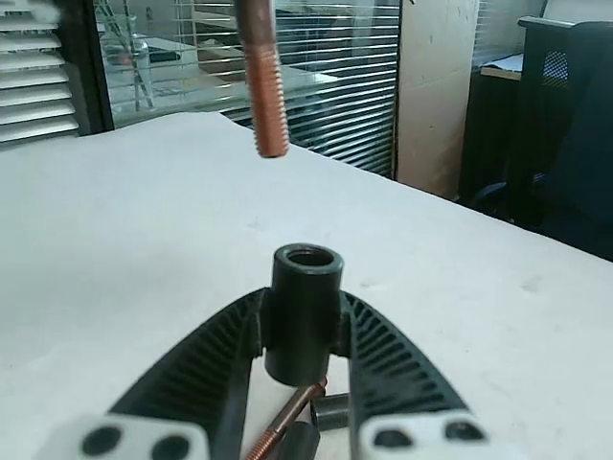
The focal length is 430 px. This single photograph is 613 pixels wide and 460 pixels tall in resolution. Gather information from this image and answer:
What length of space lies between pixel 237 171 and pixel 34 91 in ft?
1.317

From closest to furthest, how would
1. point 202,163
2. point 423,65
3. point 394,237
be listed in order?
point 394,237
point 202,163
point 423,65

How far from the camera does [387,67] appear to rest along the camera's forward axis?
1.539 m

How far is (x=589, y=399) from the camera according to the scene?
26.8cm

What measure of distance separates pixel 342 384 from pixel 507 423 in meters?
0.098

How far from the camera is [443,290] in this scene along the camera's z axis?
0.357 m

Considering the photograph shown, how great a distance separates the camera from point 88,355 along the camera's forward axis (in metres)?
0.284

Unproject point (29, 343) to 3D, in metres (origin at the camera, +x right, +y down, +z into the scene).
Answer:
(-0.192, 0.076, 0.290)

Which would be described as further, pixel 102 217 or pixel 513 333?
pixel 102 217

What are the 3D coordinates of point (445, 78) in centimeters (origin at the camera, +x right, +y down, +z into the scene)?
(55.2, -64.5, 183.7)

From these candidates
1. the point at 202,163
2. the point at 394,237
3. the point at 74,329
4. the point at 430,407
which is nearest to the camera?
the point at 430,407

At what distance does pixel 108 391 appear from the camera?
260mm

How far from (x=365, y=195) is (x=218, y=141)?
0.882 feet

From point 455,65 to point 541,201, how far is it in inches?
57.50

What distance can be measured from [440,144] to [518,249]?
5.455ft

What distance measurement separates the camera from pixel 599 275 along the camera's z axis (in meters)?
0.385

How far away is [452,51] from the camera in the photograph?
1810 mm

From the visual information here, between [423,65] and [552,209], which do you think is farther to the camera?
[423,65]

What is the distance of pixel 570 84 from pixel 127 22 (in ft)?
2.471

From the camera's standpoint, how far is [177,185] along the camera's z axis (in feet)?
1.692

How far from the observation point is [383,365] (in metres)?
0.098

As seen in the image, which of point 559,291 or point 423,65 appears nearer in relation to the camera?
point 559,291

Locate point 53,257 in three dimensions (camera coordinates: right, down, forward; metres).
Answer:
(-0.229, 0.023, 0.379)
